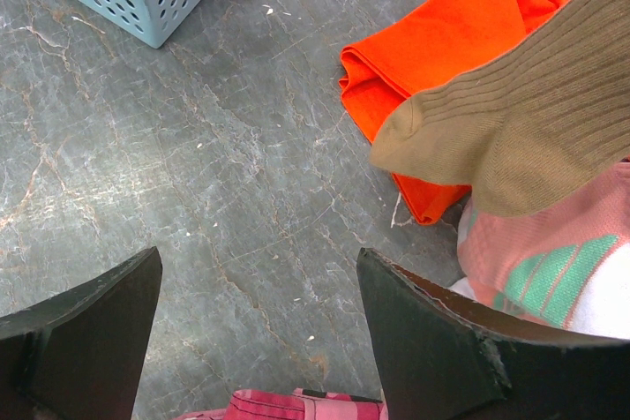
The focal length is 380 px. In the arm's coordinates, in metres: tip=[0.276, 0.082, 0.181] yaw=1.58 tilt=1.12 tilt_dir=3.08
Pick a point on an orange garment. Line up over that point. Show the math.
Orange garment: pixel (455, 33)
Where the gripper would land: (229, 280)
Error right in the image ≈ 0.205 m
Error up in the image ≈ 0.229 m
Image right, in the arm's axes = (cos(yaw), sin(yaw)) = (cos(1.58), sin(1.58)) = (-0.009, 1.000)
Image up, in the arm's axes = (-sin(yaw), cos(yaw)) = (-1.000, -0.009)
Move = error right × image right + error up × image up = 0.205 × (-0.009, 1.000) + 0.229 × (-1.000, -0.009) = (-0.231, 0.203) m
New position = tip + move = (0.276, 0.082) + (-0.231, 0.203) = (0.045, 0.285) m
Length of the move = √((-0.231)² + 0.203²) = 0.308 m
Already lined up (within 0.02 m)? 0.308 ≥ 0.02, so no
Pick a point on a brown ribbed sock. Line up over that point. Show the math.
Brown ribbed sock: pixel (518, 131)
Where the gripper would land: (229, 280)
Error right in the image ≈ 0.116 m
Error up in the image ≈ 0.056 m
Image right, in the arm's axes = (cos(yaw), sin(yaw)) = (cos(1.58), sin(1.58)) = (-0.009, 1.000)
Image up, in the arm's axes = (-sin(yaw), cos(yaw)) = (-1.000, -0.009)
Move = error right × image right + error up × image up = 0.116 × (-0.009, 1.000) + 0.056 × (-1.000, -0.009) = (-0.057, 0.115) m
New position = tip + move = (0.276, 0.082) + (-0.057, 0.115) = (0.219, 0.197) m
Length of the move = √((-0.057)² + 0.115²) = 0.128 m
Already lined up (within 0.02 m)? 0.128 ≥ 0.02, so no
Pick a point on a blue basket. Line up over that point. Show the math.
Blue basket: pixel (133, 17)
Where the gripper would land: (229, 280)
Error right in the image ≈ -0.088 m
Error up in the image ≈ 0.217 m
Image right, in the arm's axes = (cos(yaw), sin(yaw)) = (cos(1.58), sin(1.58)) = (-0.009, 1.000)
Image up, in the arm's axes = (-sin(yaw), cos(yaw)) = (-1.000, -0.009)
Move = error right × image right + error up × image up = -0.088 × (-0.009, 1.000) + 0.217 × (-1.000, -0.009) = (-0.216, -0.090) m
New position = tip + move = (0.276, 0.082) + (-0.216, -0.090) = (0.060, -0.008) m
Length of the move = √((-0.216)² + (-0.090)²) = 0.234 m
Already lined up (within 0.02 m)? 0.234 ≥ 0.02, so no
